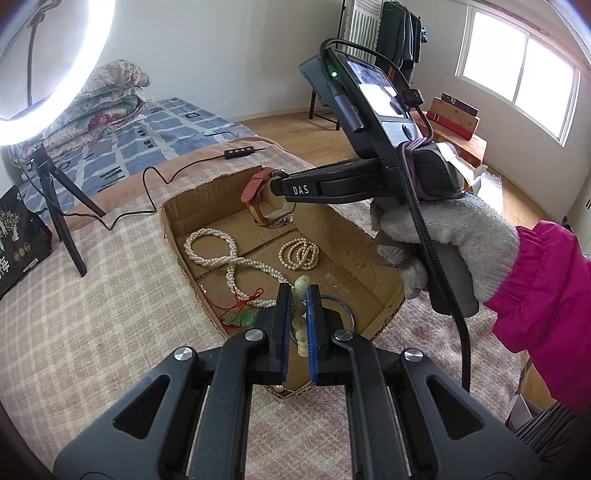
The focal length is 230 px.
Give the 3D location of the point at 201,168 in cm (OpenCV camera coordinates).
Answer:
(-19.3, -13.1, 41.9)

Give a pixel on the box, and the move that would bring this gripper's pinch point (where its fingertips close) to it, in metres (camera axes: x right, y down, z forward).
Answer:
(351, 252), offset (0.062, -0.012, 0.125)

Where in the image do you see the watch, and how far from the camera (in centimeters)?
(258,191), 20.0 centimeters

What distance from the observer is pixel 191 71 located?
107.6cm

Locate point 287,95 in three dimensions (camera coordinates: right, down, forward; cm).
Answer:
(-8.3, -117.5, 169.7)

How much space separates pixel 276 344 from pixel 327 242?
0.686 ft

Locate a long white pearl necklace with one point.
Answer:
(221, 251)

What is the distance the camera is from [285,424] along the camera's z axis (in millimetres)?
145

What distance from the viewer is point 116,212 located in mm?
303

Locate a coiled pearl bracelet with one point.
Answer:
(299,254)

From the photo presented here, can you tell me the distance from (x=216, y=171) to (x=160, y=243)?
190 mm

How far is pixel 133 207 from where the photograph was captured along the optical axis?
1.039ft

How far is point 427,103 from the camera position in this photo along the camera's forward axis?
2181mm

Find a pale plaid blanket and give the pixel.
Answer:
(92, 295)

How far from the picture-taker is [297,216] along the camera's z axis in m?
0.303

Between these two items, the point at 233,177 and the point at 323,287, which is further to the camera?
the point at 233,177

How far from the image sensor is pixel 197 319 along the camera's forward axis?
208 millimetres

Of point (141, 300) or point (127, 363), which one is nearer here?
point (127, 363)

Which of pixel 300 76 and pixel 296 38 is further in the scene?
pixel 300 76

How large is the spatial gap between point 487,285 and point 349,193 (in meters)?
0.103

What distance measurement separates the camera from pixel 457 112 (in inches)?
46.49

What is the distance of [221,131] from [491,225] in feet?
2.272
